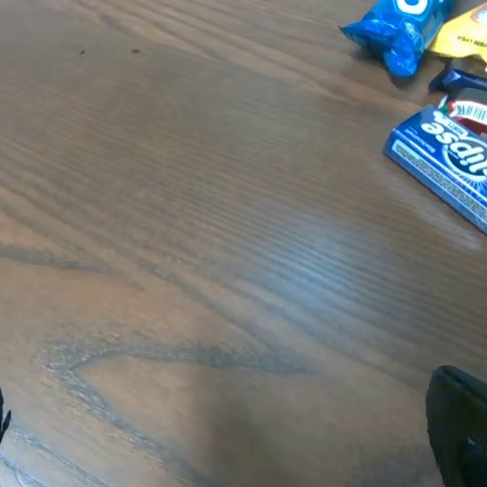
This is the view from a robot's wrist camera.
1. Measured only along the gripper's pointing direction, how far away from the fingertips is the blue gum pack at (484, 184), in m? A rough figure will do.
0.15
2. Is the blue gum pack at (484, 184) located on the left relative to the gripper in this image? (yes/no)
No
